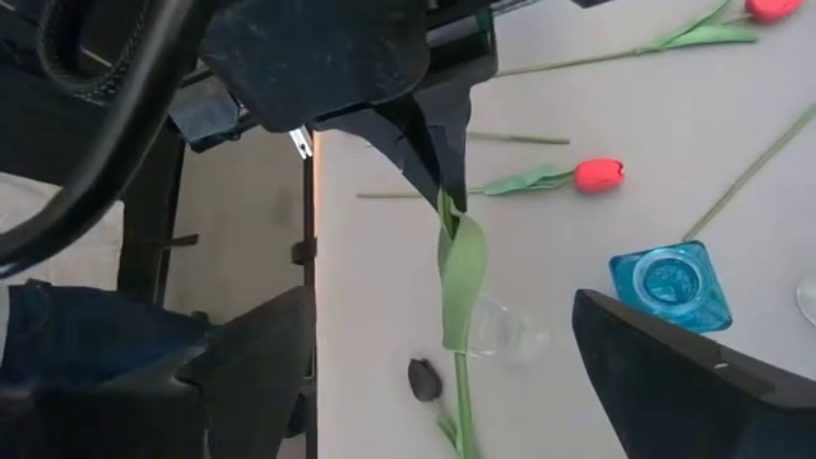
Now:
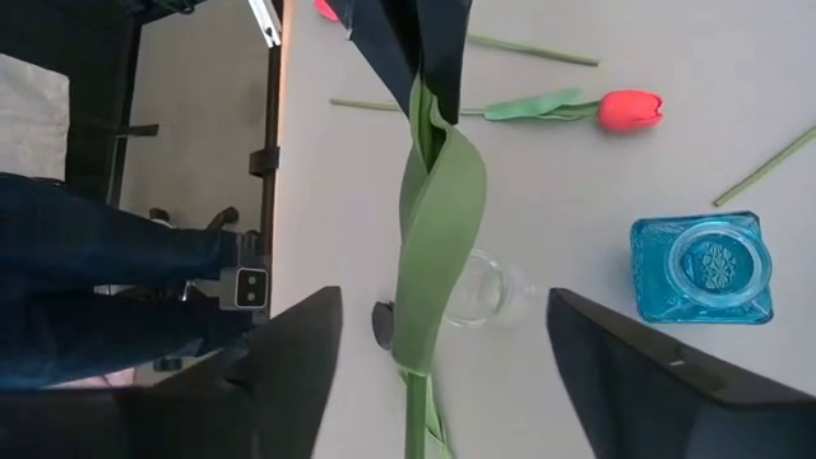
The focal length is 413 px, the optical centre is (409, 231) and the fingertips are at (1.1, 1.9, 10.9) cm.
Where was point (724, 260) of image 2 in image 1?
[677, 278]
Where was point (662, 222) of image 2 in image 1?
[630, 256]
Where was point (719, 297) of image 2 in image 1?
[679, 307]
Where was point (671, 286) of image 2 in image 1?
[643, 304]
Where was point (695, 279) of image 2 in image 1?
[658, 296]
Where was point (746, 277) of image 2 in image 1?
[695, 289]
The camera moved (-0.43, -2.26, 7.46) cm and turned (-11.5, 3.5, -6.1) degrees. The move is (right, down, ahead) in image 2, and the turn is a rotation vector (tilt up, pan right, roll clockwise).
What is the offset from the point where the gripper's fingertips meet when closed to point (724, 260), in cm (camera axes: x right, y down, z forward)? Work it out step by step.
Same point in image 1: (677, 278)
Lens distortion: small
Corrected for the turn = (677, 278) rotated by (11.5, -3.5, 6.1) degrees = (638, 220)
Parallax in x = 638 - 724 = -86 px
Pixels from centre = 638 - 409 = 229 px
Depth = (focal length · move right - pixels from centre · move ahead) / parallax = (413 · (-0.43) - 229 · 7.46) / (-86) = (-177.59 - 1708.34) / (-86) = -1885.93 / (-86) = 21.9 cm
Right of the camera ≈ 16.9 cm
Down from the camera ≈ 1.6 cm
Offset = (right, down, depth) - fingertips = (16.9, 1.6, 21.9) - (1.1, 1.9, 10.9) = (15.8, -0.3, 11.0) cm
Between the fingers? no
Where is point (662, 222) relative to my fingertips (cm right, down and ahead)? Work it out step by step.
Same point in image 1: (630, 256)
Lens distortion: small
Corrected for the turn = (630, 256) rotated by (11.5, -3.5, 6.1) degrees = (600, 195)
Parallax in x = 600 - 662 = -62 px
Pixels from centre = 600 - 409 = 191 px
Depth = (focal length · move right - pixels from centre · move ahead) / parallax = (413 · (-0.43) - 191 · 7.46) / (-62) = (-177.59 - 1424.86) / (-62) = -1602.45 / (-62) = 25.8 cm
Right of the camera = (x - centre x) · depth / focal length = (662 - 409) · 25.8 / 413 = 15.8 cm
Down from the camera = (y - centre y) · depth / focal length = (222 - 231) · 25.8 / 413 = -0.6 cm
Offset = (right, down, depth) - fingertips = (15.8, -0.6, 25.8) - (1.1, 1.9, 10.9) = (14.7, -2.5, 14.9) cm
Between the fingers? no
